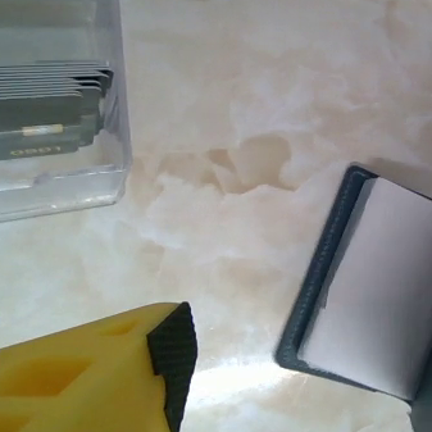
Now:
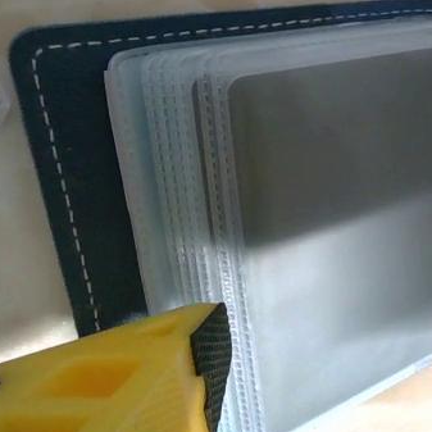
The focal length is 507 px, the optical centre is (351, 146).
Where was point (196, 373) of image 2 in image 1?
on the gripper
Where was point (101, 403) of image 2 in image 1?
on the gripper
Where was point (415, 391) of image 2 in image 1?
[307, 411]
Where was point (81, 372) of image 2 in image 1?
on the gripper
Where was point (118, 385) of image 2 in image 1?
on the gripper
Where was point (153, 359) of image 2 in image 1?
on the gripper
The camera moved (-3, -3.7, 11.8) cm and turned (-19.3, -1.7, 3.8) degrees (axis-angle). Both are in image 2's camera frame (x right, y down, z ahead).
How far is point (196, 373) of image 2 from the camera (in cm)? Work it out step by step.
In image 1: it moves with the camera, so can't triangulate
Estimated depth ≈ 7.8 cm
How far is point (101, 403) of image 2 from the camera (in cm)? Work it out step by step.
In image 1: it moves with the camera, so can't triangulate
Estimated depth ≈ 6.0 cm
